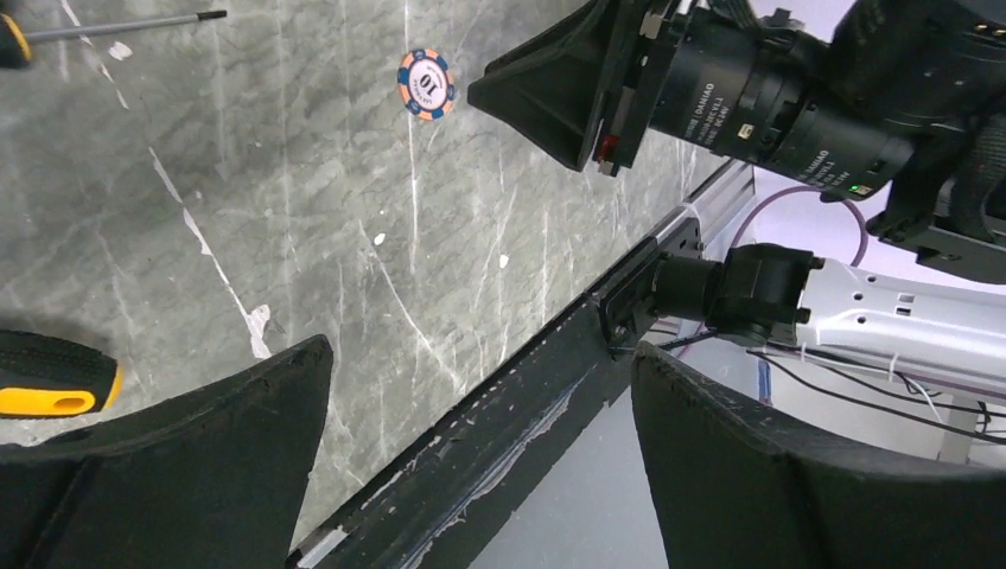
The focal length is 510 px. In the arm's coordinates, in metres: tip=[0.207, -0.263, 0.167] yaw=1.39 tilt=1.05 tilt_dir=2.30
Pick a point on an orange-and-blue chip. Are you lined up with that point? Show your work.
Orange-and-blue chip: at (427, 89)
Where the gripper would land if lowered vertically: (263, 293)
Error right in the picture ≈ 0.100 m
Error up in the picture ≈ 0.115 m
Picture right, in the arm's axes = (cos(yaw), sin(yaw)) = (cos(1.39), sin(1.39)) = (0.180, 0.984)
Picture up, in the arm's axes = (-sin(yaw), cos(yaw)) = (-0.984, 0.180)
Move = error right · picture right + error up · picture up = 0.100 · (0.180, 0.984) + 0.115 · (-0.984, 0.180) = (-0.095, 0.119) m
New position = tip + move = (0.207, -0.263) + (-0.095, 0.119) = (0.112, -0.144) m
Distance to move = √((-0.095)² + 0.119²) = 0.152 m
Lined up (within 0.02 m)? 0.152 ≥ 0.02, so no
